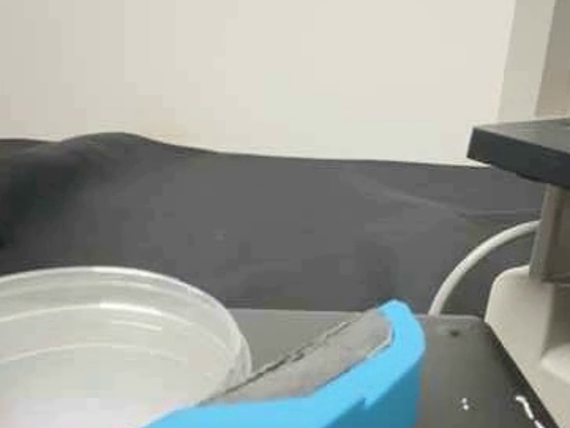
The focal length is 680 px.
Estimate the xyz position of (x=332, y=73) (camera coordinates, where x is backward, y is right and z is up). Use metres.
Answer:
(-1.024, 0.070, 0.207)

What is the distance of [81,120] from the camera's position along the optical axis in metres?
1.106

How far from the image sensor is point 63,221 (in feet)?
2.136

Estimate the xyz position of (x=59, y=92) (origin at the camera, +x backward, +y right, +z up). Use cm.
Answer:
(-109.5, -34.8, 18.7)

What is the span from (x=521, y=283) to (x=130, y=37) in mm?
892

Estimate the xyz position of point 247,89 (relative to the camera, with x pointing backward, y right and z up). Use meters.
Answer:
(-1.050, -0.057, 0.188)

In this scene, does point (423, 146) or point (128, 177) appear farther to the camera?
point (423, 146)

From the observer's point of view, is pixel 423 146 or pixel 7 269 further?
pixel 423 146

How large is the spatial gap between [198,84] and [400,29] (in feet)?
1.021

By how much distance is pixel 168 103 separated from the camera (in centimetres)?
107.6

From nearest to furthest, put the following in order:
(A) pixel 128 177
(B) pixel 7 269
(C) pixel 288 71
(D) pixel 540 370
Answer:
(D) pixel 540 370 → (B) pixel 7 269 → (A) pixel 128 177 → (C) pixel 288 71

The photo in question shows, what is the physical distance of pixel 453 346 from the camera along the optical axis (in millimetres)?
197

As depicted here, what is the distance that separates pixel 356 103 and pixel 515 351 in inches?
30.99

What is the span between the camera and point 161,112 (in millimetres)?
1083

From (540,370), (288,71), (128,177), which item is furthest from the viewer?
(288,71)

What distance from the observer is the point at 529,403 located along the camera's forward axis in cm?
17.2

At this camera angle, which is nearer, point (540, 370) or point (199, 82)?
point (540, 370)

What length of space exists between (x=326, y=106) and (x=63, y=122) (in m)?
0.415

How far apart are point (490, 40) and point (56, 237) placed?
0.670 metres

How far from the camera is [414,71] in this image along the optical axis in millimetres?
1007

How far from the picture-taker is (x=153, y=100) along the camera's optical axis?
1.078 meters

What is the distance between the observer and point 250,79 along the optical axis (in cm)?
104.5

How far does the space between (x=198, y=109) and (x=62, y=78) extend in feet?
0.697
